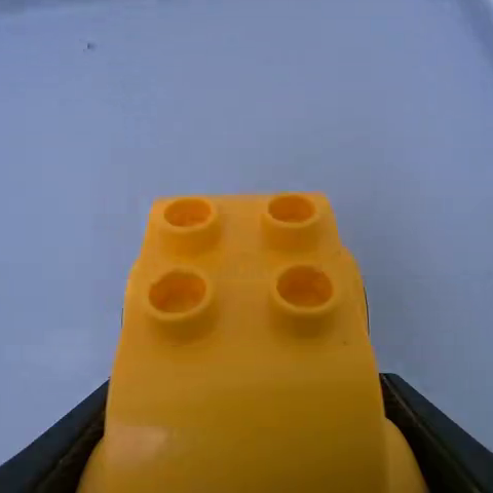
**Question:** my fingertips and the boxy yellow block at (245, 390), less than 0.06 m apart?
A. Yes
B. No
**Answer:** A.

